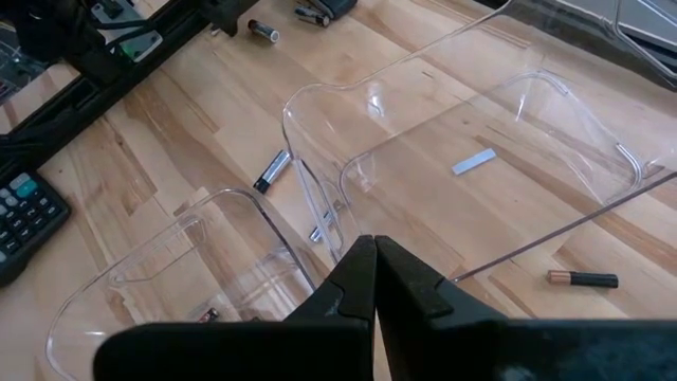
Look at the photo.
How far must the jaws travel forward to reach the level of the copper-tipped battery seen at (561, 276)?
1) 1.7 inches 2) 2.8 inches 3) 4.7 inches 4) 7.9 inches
3) 4.7 inches
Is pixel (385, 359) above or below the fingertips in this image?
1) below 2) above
1) below
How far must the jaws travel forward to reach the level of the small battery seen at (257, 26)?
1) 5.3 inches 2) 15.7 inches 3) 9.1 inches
2) 15.7 inches
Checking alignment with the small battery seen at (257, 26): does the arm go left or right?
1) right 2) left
2) left
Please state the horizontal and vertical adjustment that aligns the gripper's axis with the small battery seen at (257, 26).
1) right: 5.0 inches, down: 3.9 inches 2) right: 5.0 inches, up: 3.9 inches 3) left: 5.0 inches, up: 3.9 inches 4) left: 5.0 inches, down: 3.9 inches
3) left: 5.0 inches, up: 3.9 inches
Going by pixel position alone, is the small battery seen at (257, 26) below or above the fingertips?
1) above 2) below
1) above
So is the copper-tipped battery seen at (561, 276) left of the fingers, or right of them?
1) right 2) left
1) right
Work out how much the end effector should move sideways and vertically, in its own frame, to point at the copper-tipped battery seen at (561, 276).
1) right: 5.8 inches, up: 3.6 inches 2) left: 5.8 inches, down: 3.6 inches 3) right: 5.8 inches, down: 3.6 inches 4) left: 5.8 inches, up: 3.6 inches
3) right: 5.8 inches, down: 3.6 inches
